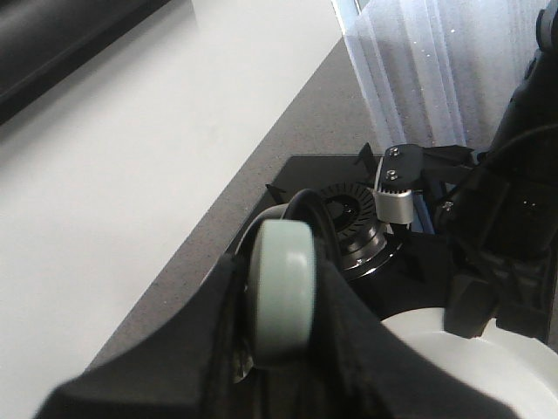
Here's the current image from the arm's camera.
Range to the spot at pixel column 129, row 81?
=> ~60.7 cm
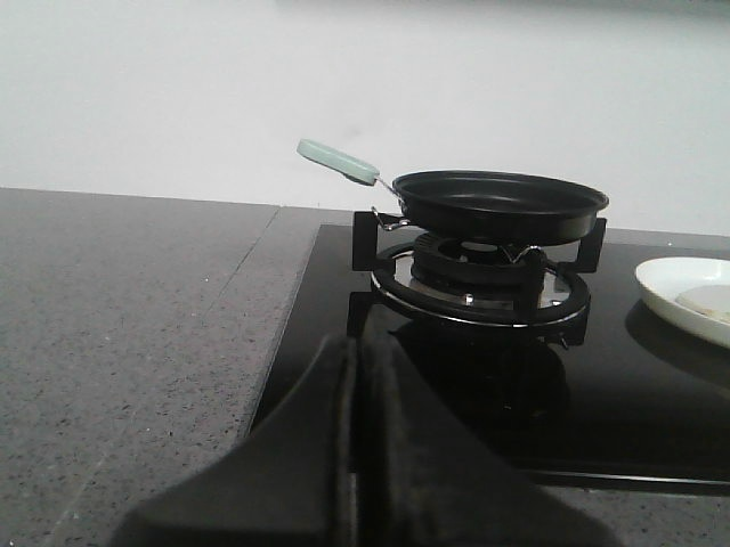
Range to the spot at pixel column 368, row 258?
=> ~46.1 cm
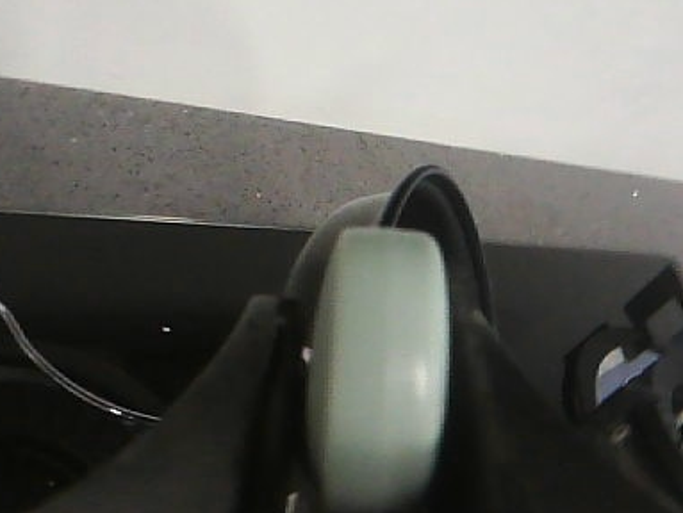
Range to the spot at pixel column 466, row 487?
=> ~9.7 cm
